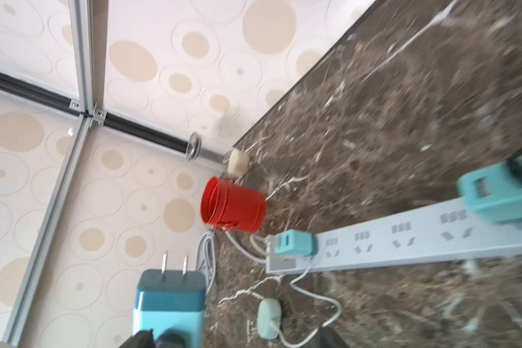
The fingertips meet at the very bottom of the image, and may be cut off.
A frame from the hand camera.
- Along the gripper's pointing direction, how far is the fingertip plane from the teal charger adapter located at (518, 190), in cm? Number only.
= 6.9
- How far above or below the gripper's pointing line is the teal charger adapter located at (518, 190) in the wrist camera image, in cm? Number only. Use signs: + is up.
= +3.2
- Does the teal charger adapter located at (518, 190) lie left or right of the jaws?
= right
